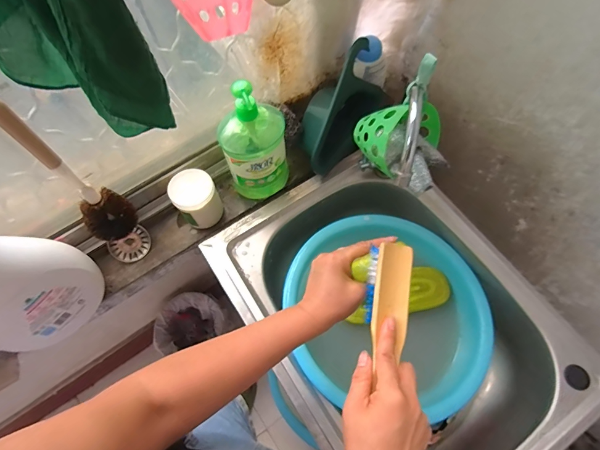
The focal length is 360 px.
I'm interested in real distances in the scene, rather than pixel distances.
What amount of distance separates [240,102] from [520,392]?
688 millimetres

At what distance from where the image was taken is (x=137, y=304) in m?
1.060

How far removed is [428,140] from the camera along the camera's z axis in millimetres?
587

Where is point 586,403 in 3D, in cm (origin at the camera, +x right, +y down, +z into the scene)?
(44.0, 27.5, 56.2)

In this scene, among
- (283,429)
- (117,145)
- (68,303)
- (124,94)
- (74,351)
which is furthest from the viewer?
(283,429)

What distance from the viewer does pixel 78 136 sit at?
26.20 inches

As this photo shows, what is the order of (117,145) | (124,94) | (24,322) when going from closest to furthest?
(124,94), (24,322), (117,145)

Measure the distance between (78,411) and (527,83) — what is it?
750 millimetres

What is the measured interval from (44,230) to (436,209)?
736mm

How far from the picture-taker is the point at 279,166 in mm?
679

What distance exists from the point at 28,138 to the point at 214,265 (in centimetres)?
35.5

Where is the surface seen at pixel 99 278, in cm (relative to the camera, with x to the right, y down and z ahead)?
(-35.2, 9.5, 61.6)

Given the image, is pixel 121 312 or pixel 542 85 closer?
pixel 542 85

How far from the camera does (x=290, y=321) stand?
1.342ft

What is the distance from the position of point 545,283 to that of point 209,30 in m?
0.857

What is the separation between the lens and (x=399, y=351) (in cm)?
37.5

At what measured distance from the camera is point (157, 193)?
27.00 inches

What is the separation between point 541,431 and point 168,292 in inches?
37.93

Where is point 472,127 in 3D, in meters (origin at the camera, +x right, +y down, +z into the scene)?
(0.350, -0.199, 0.739)

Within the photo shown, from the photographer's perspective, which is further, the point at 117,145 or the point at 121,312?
the point at 121,312

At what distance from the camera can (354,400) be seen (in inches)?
13.76

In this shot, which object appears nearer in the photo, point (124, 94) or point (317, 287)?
point (124, 94)

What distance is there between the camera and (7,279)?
46.5cm
